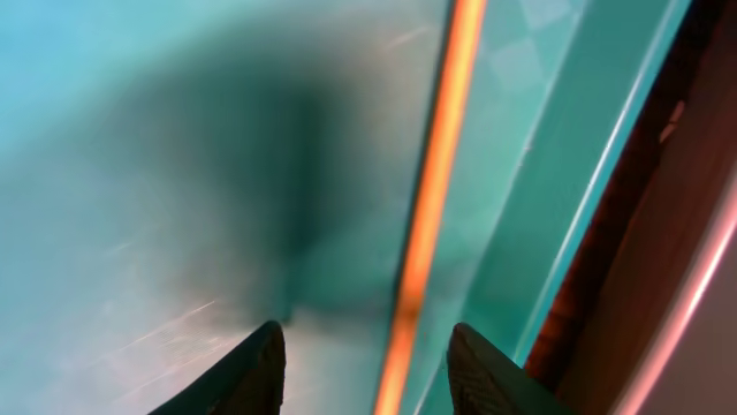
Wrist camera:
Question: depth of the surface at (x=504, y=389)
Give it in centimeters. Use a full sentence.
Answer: From the lens, the surface at (x=504, y=389) is about 6.1 cm away.

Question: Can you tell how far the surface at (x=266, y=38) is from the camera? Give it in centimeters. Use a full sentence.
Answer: The camera sees the surface at (x=266, y=38) at a depth of 8.9 cm.

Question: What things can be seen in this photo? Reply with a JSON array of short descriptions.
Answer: ["long thin orange stick or strip", "teal surface with a pale raised edge", "dark reddish-brown area on the right", "two black gripper fingers"]

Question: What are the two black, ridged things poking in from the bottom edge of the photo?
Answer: Gripper fingers

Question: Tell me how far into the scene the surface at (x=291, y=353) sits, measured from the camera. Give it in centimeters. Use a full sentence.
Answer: The photo places the surface at (x=291, y=353) at a depth of 10.8 cm.

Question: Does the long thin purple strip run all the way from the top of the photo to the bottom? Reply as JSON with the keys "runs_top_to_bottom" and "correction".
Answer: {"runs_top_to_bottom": true, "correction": "The long thin strip is orange, not purple."}

